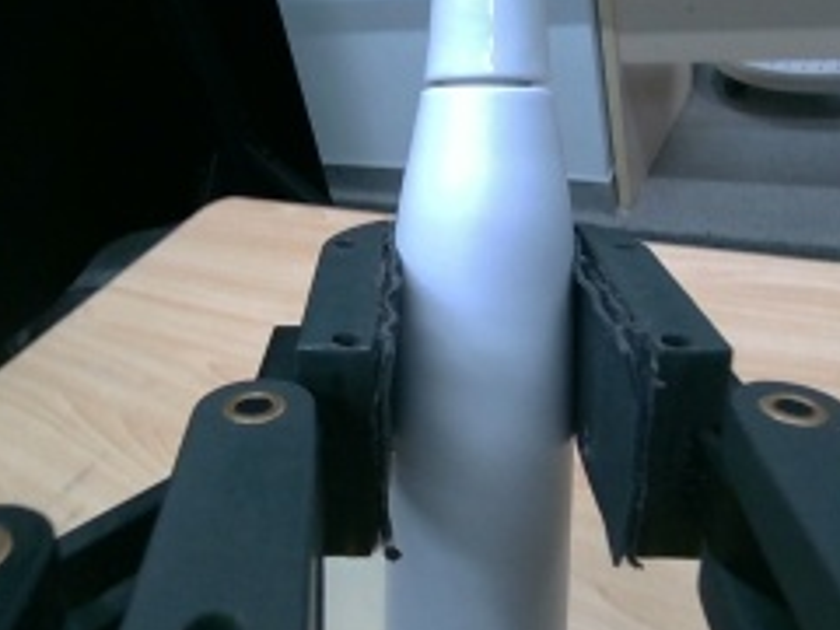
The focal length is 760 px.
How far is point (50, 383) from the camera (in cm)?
50.1
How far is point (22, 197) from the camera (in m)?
1.385
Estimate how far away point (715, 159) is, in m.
1.677
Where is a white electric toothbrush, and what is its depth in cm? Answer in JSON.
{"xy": [481, 467], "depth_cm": 9.1}
